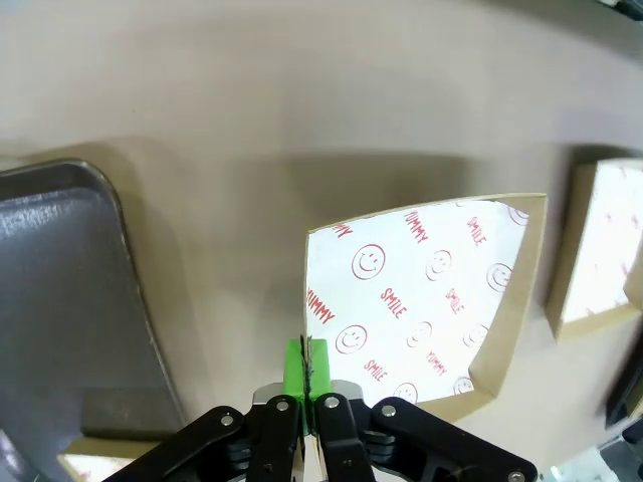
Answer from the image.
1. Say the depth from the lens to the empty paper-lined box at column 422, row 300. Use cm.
18 cm.
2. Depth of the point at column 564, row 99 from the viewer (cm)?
19 cm.
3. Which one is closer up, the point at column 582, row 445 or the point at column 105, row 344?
The point at column 105, row 344.
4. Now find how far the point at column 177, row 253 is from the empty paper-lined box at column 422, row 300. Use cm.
14 cm.
